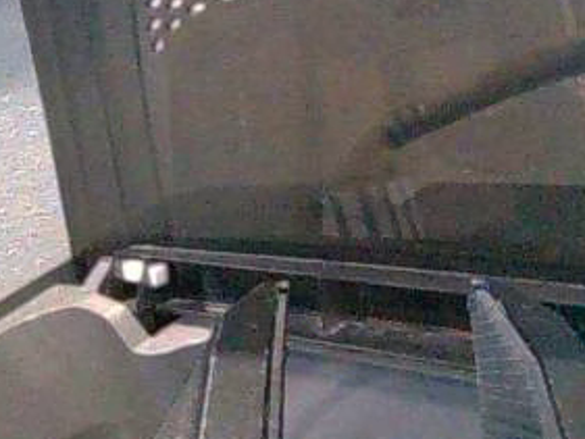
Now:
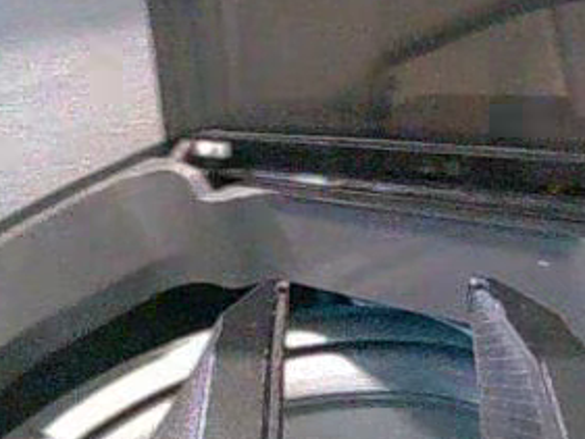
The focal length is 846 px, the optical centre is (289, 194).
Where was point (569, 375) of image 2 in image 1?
on the gripper
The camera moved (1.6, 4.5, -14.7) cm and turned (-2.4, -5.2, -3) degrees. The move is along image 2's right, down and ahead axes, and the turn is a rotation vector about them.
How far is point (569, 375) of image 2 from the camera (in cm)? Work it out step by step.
In image 1: it moves with the camera, so can't triangulate
Estimated depth ~ 8.2 cm
